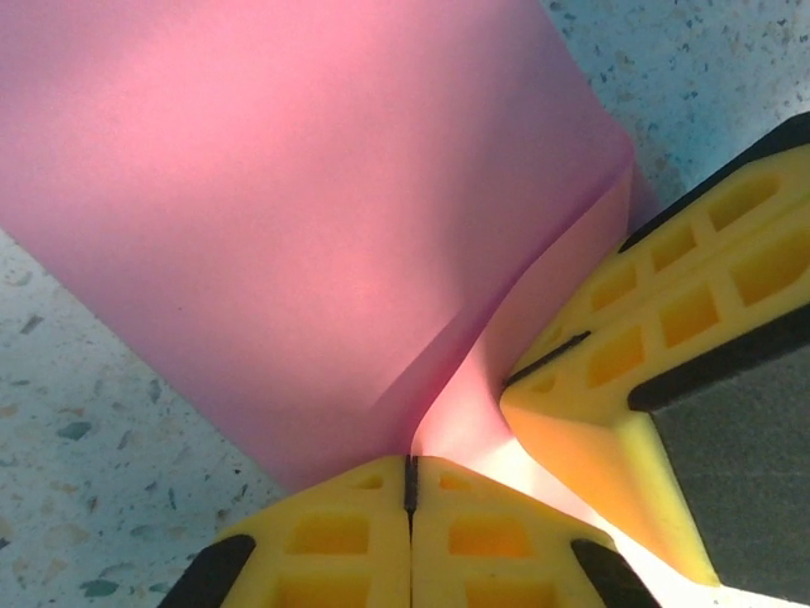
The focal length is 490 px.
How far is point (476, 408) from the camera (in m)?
0.097
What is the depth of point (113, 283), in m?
0.077
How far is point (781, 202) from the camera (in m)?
0.068
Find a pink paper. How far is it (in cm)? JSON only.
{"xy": [299, 195], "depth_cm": 8.5}
